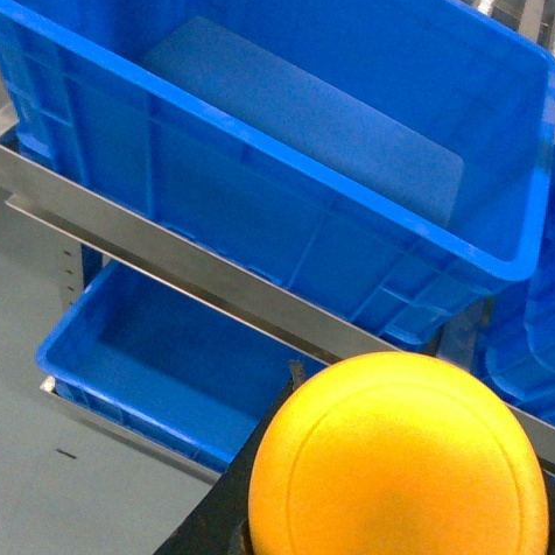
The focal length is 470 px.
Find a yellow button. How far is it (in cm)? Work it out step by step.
Pixel: (400, 456)
Edges: (257, 453), (534, 453)
Apparent size = 534 - 257 = 277 px
True size ~ 4.0 cm
Depth = focal length * true size / apparent size = 470 * 4.0 / 277 = 6.8 cm
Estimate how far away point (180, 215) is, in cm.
38.4
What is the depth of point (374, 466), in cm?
6.3
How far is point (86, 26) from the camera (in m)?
0.398
